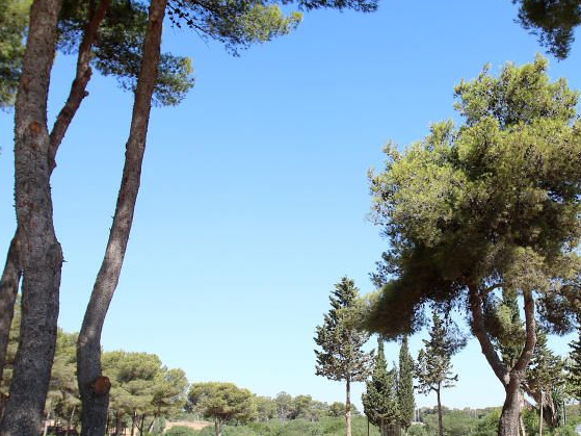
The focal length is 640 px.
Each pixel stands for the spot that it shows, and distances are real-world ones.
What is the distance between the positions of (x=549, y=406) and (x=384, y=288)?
107 ft

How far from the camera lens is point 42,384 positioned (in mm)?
5025

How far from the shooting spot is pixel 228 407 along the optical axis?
69.0 m

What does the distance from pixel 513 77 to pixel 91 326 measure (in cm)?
1468

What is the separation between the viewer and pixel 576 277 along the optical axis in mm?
18285

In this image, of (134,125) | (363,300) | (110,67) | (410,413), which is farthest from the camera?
(410,413)

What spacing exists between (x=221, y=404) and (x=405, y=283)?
2089 inches

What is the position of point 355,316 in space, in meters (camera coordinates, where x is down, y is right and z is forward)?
(3.32, 2.21, 21.10)

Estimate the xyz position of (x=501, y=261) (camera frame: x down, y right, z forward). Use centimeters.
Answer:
(118, 572, 1666)

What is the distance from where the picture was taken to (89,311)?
7.50m

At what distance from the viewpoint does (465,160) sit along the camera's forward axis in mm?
17866

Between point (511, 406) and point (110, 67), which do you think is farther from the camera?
point (511, 406)

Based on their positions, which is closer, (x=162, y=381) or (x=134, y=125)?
(x=134, y=125)

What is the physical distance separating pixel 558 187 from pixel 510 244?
6.95ft

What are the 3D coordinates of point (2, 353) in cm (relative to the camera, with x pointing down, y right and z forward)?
(180, -374, 885)

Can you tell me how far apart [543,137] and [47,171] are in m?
14.1

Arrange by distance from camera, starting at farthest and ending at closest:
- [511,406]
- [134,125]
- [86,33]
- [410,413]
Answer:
[410,413] → [511,406] → [86,33] → [134,125]

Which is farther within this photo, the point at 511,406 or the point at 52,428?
the point at 52,428

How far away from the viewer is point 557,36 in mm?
9605

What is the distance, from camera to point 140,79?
8.27 metres

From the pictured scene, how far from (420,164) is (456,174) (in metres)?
1.33

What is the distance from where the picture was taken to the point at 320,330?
4488 centimetres

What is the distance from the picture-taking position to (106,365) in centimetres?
5443
